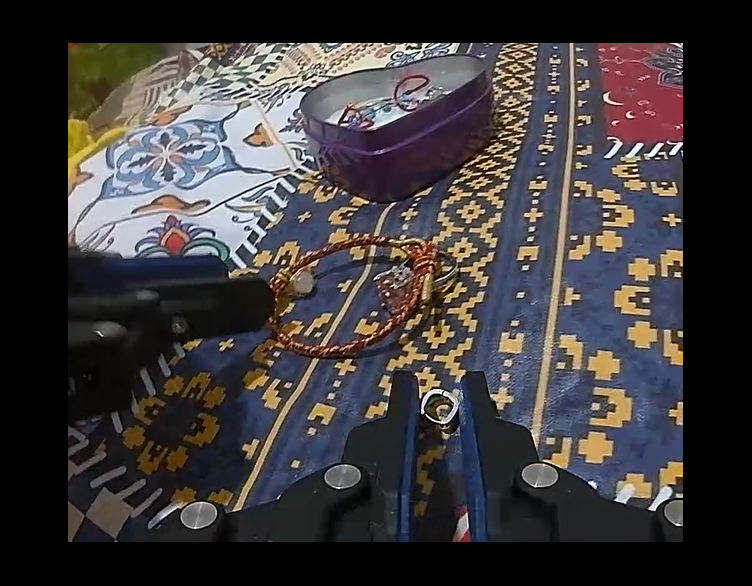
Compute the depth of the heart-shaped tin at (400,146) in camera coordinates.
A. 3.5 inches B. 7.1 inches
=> B. 7.1 inches
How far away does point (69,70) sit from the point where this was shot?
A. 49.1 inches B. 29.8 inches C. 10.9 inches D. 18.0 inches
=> A. 49.1 inches
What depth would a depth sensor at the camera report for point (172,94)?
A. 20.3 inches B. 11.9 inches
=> A. 20.3 inches
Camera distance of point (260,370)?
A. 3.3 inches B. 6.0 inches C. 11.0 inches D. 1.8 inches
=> B. 6.0 inches
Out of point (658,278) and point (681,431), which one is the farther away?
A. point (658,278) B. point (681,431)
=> A. point (658,278)
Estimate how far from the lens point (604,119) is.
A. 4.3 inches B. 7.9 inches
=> B. 7.9 inches
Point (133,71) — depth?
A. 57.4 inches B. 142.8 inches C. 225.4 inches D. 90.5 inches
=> A. 57.4 inches
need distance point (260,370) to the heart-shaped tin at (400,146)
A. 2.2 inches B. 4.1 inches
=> B. 4.1 inches
